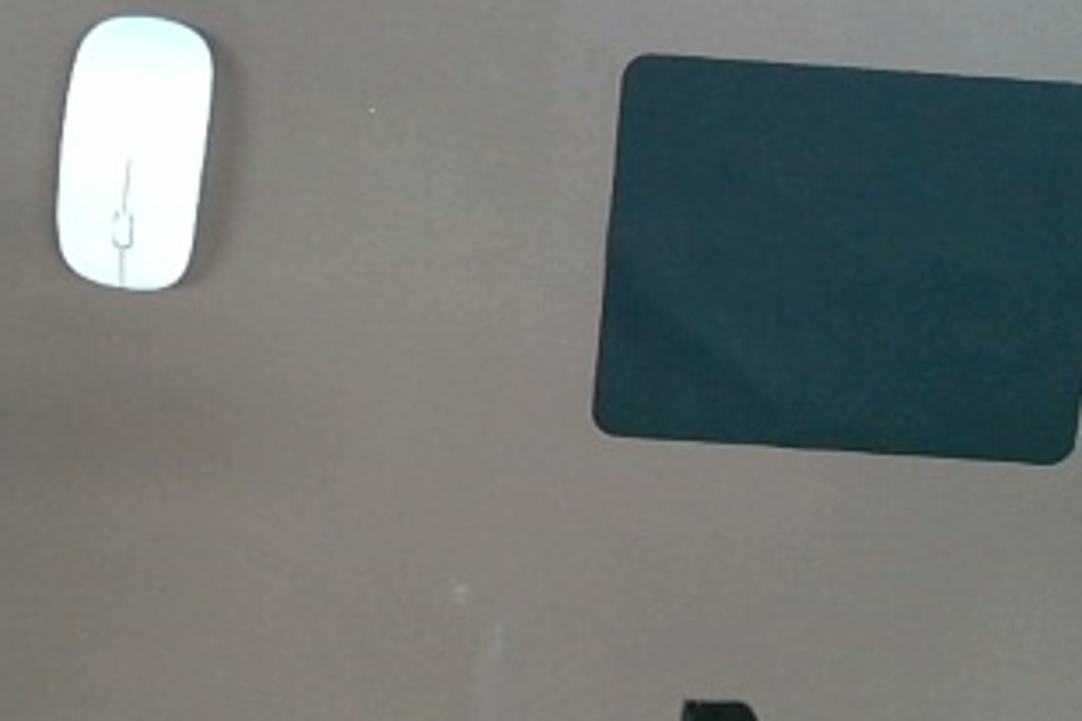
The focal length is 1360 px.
Give me a length estimate for the mouse. Report lengths in centimeters.
roughly 11.4 centimeters
How much is the width of the mouse in centimeters?
roughly 5.9 centimeters
What depth does the camera see the mouse at in centimeters?
roughly 55.2 centimeters
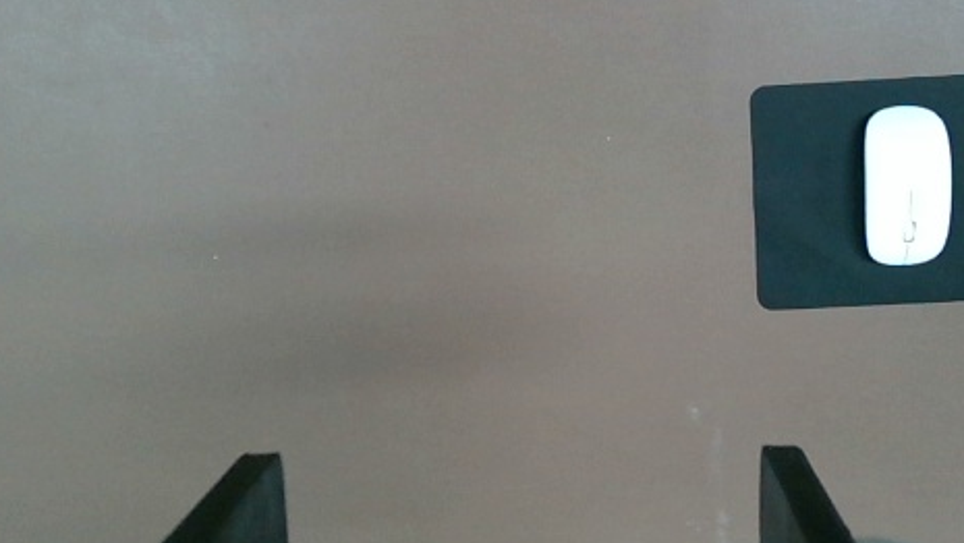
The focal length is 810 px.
What depth does the camera see the mouse at in centimeters?
roughly 55.3 centimeters
